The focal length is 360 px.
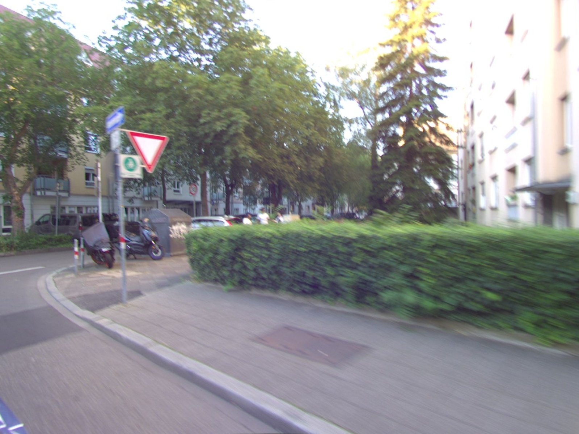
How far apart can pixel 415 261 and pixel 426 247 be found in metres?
0.21

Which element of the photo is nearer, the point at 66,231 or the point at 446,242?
the point at 446,242

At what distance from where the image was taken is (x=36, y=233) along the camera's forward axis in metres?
21.7

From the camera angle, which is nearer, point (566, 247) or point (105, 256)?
point (566, 247)

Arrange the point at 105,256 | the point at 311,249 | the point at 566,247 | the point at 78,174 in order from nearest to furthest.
the point at 566,247 < the point at 311,249 < the point at 105,256 < the point at 78,174

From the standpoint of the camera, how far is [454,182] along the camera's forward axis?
854 inches

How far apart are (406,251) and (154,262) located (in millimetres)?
9518

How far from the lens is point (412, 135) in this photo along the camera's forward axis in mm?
21061

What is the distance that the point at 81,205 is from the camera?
2797 centimetres

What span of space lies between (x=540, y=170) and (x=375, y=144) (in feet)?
43.1

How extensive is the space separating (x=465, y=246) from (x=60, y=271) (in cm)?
1112

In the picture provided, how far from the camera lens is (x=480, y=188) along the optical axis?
22710 mm

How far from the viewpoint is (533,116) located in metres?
11.6

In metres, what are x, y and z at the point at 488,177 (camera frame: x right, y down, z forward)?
(10.56, -2.06, 19.74)

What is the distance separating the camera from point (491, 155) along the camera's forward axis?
18444mm

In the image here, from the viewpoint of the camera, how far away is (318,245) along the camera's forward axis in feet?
18.1

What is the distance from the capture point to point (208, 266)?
7613 millimetres

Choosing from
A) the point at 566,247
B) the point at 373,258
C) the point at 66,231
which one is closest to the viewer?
the point at 566,247

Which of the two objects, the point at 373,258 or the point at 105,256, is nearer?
the point at 373,258

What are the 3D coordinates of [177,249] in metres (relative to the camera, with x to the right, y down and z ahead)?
(-4.22, 1.17, 13.43)

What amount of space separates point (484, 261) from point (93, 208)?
3093 cm

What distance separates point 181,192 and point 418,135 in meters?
27.3

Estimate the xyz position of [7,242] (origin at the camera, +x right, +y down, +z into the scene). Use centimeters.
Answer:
(-1533, 136, 1890)
